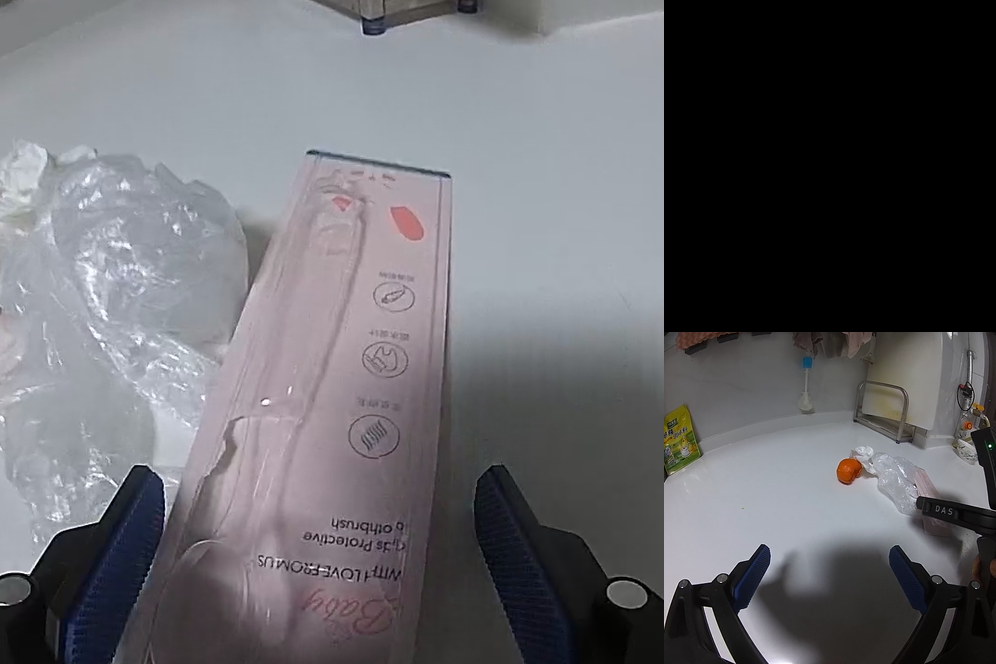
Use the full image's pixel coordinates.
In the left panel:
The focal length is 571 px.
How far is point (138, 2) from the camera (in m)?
0.379
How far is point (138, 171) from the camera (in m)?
0.158
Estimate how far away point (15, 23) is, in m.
0.350
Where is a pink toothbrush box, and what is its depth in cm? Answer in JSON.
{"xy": [335, 420], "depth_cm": 13.1}
